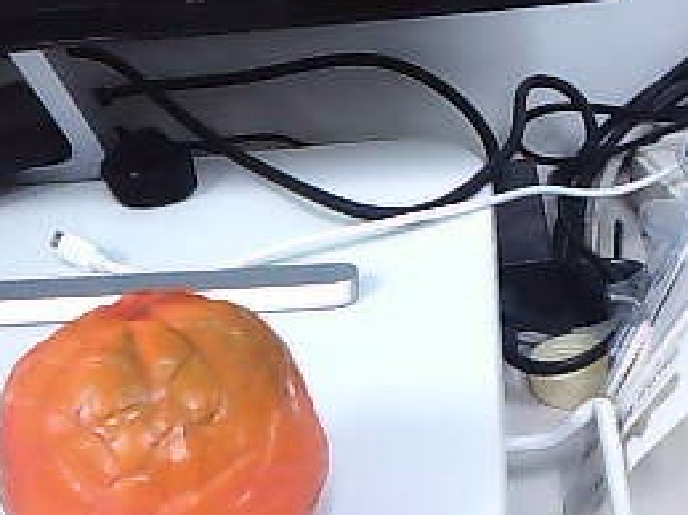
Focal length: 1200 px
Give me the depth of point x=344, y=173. ~51.6cm
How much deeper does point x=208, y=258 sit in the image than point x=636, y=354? ~7.0cm
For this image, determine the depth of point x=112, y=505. ~24.9cm
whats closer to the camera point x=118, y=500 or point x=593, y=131 point x=118, y=500
